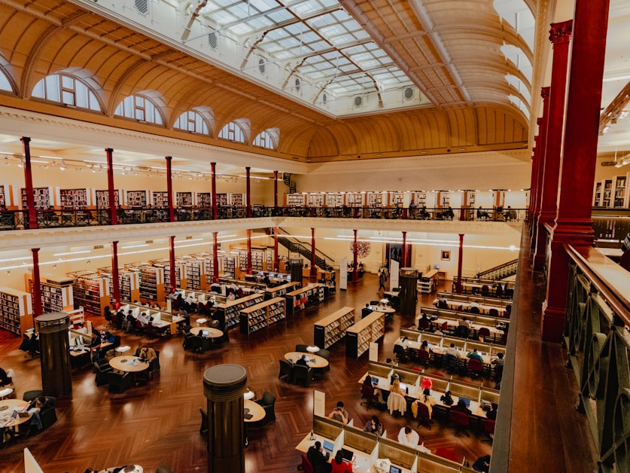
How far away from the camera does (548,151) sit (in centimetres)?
453

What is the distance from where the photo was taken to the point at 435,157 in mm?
20585

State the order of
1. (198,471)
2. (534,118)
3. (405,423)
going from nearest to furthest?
(198,471)
(405,423)
(534,118)

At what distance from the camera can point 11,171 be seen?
46.1 ft

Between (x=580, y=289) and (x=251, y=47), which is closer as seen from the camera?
(x=580, y=289)

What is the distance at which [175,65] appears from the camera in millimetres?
12598

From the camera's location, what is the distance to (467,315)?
12.7m

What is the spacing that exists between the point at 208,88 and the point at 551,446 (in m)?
16.1

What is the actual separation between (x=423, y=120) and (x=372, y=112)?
324cm

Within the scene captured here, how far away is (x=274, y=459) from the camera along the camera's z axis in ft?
21.3

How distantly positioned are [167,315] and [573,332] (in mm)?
12515

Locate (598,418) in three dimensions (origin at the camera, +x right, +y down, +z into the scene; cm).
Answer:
(108, 70, 146)

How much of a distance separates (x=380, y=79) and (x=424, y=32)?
7.95 m

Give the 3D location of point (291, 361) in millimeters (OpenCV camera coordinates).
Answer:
(-606, 3177, 9466)

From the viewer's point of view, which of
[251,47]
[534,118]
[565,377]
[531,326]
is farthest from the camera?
[251,47]

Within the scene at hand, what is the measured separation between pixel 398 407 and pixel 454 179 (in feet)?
50.4

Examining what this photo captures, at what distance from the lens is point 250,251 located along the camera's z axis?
20.3m

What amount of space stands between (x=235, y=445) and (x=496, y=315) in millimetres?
10870

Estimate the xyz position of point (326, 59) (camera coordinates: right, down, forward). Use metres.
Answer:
(0.42, -6.89, 14.67)

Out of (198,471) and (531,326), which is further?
(198,471)

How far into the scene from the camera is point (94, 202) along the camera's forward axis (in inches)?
616

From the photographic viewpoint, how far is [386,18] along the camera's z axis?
914cm

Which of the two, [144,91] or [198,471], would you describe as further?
[144,91]
